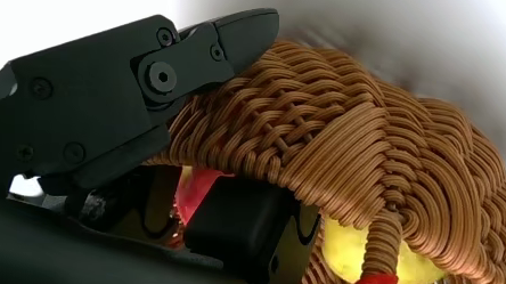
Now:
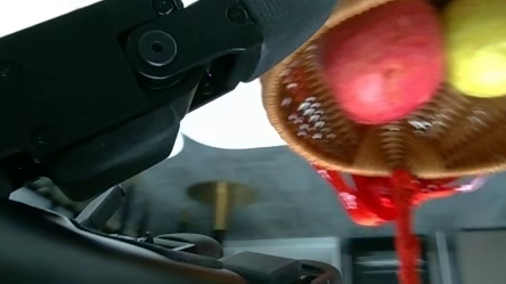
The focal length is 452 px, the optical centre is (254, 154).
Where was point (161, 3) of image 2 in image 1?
on the gripper
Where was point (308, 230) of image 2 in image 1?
out of view
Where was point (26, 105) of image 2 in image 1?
on the gripper
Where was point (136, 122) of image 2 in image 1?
on the gripper
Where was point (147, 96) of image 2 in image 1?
on the gripper
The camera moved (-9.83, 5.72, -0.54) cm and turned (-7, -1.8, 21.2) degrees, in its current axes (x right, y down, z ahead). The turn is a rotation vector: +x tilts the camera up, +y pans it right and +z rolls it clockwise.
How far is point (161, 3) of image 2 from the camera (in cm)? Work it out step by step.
Match in image 1: it moves with the camera, so can't triangulate
Depth by eye ≈ 8.7 cm
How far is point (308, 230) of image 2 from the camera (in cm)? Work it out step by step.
Match in image 1: out of view, so can't triangulate
Depth by eye ≈ 290.6 cm
